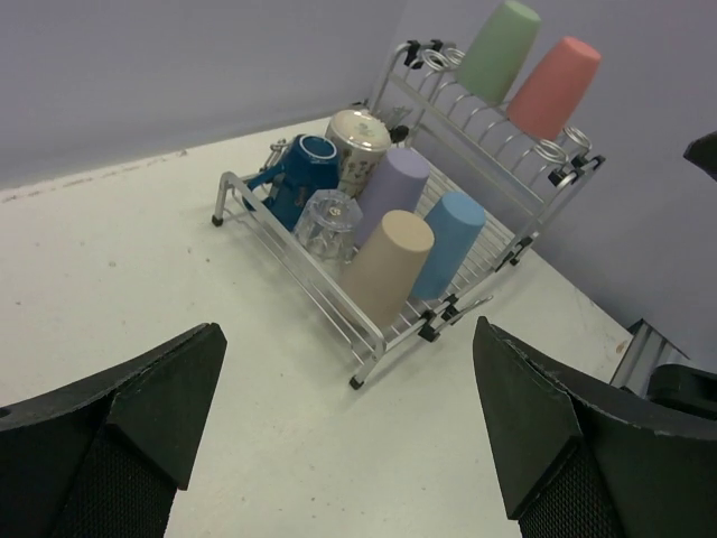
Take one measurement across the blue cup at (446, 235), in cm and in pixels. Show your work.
Real size ≈ 14.5 cm
Opposite edges: (412, 294), (469, 197)
Size in pixels = √((469 - 412)² + (294 - 197)²) = 113 px
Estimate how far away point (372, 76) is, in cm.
95.0
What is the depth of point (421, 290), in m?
0.582
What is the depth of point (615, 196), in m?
0.753
